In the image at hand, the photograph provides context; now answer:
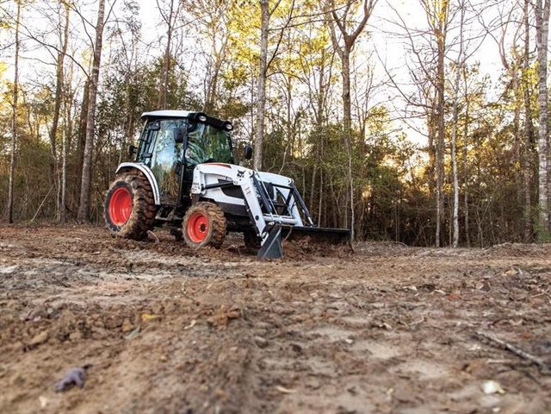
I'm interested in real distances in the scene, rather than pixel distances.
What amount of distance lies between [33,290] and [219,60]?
57.3 feet

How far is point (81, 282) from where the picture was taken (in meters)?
4.06

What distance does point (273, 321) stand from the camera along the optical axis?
9.05 feet

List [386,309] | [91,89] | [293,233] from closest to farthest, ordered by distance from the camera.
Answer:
1. [386,309]
2. [293,233]
3. [91,89]

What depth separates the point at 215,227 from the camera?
6816mm

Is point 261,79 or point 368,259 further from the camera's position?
point 261,79

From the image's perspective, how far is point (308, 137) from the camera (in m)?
19.0

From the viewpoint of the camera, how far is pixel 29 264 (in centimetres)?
489

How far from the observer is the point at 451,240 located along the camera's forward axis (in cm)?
1703

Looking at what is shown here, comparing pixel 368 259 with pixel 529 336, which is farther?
pixel 368 259

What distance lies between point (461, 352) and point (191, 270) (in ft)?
10.9

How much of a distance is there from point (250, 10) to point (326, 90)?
491 cm

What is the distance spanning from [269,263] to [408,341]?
3.46 meters

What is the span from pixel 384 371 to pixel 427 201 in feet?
62.8

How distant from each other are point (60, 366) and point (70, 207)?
784 inches

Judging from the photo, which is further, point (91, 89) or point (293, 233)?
point (91, 89)

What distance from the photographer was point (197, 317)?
2654mm

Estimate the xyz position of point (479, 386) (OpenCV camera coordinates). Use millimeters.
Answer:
(901, 791, 1977)

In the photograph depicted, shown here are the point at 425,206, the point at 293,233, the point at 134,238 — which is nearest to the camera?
the point at 293,233

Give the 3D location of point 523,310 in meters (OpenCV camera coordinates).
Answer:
(1.81, 0.75, 3.27)

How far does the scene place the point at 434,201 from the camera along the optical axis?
19.6 meters

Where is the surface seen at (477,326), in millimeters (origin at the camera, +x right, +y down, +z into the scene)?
(1273, 752, 2828)

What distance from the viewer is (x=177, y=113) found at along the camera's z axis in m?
8.17
